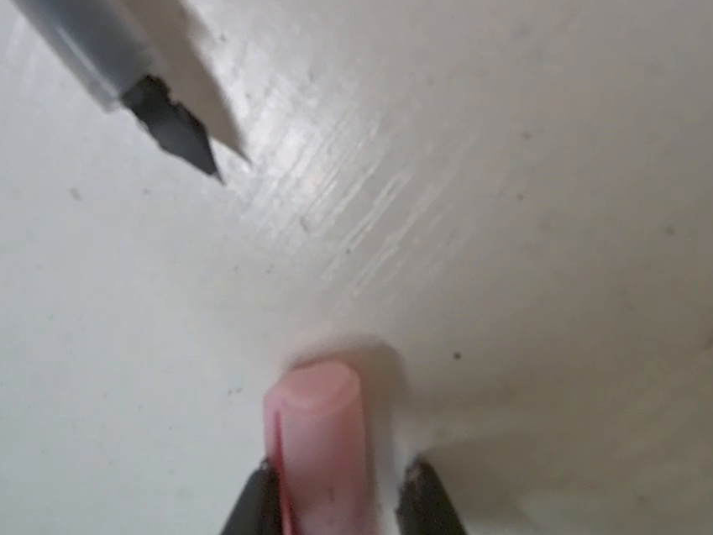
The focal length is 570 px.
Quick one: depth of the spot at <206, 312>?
93 mm
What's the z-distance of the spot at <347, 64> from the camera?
68 mm
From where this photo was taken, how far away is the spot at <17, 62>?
78 mm
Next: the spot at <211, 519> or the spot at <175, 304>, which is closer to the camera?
the spot at <175, 304>
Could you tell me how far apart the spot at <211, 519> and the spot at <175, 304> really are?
47 mm
